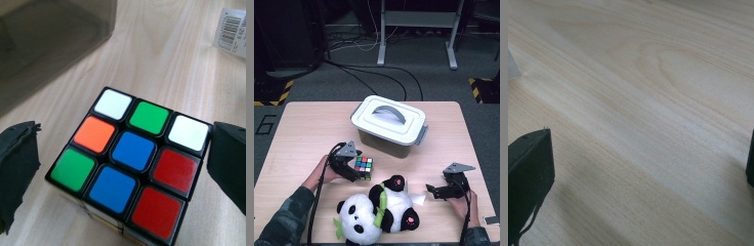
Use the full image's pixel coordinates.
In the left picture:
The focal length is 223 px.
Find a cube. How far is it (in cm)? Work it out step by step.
Location: (127, 164)
Edge pixels: (67, 143), (193, 190)
Apparent span = √((193 - 67)² + (190 - 143)²) = 134 px
Real span ≈ 5.0 cm
Depth = focal length × real span / apparent span = 223 × 5.0 / 134 = 8.3 cm
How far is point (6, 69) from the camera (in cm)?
18.4
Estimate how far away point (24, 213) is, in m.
0.14
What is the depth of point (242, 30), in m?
0.18
